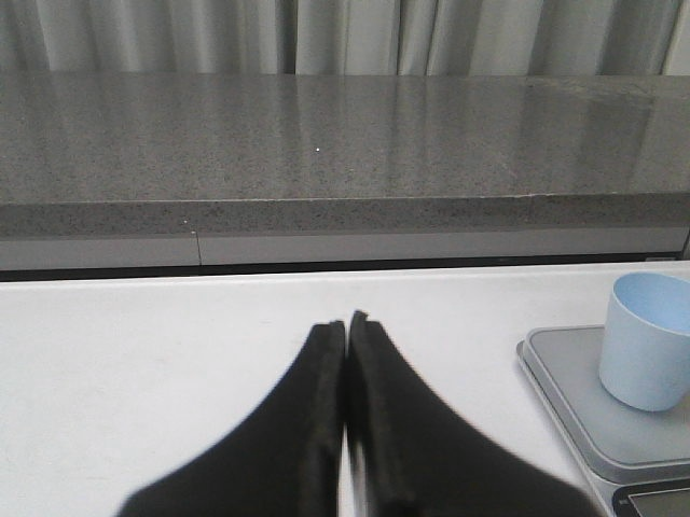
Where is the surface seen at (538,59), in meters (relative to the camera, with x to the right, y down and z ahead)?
(0.427, -0.389, 1.182)

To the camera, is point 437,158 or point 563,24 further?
point 563,24

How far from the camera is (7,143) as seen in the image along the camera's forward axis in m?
0.690

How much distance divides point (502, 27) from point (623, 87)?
0.274 meters

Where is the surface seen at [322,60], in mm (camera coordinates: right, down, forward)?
(-49, -368, 1123)

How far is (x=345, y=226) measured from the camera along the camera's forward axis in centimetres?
58.9

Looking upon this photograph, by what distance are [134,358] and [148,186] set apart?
195mm

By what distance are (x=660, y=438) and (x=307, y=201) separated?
14.68 inches

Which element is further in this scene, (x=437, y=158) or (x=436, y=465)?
(x=437, y=158)

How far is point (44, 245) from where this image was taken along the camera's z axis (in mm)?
574

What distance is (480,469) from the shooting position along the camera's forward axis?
6.5 cm

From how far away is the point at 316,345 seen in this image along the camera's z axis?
0.109 meters

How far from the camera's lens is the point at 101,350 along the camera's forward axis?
1.612 ft

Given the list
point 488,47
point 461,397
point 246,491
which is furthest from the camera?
point 488,47

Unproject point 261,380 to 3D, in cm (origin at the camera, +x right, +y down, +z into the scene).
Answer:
(-7.4, 12.8, 46.4)

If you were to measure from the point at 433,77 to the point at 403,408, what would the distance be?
1105mm

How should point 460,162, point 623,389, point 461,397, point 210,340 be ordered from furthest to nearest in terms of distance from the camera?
point 460,162 → point 210,340 → point 461,397 → point 623,389

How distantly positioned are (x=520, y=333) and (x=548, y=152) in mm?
292

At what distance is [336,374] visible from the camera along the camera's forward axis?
0.320 ft

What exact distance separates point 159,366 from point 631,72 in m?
1.178

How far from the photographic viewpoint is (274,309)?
553 mm

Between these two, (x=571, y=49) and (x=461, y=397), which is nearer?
(x=461, y=397)

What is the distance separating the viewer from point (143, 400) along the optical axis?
0.441 metres
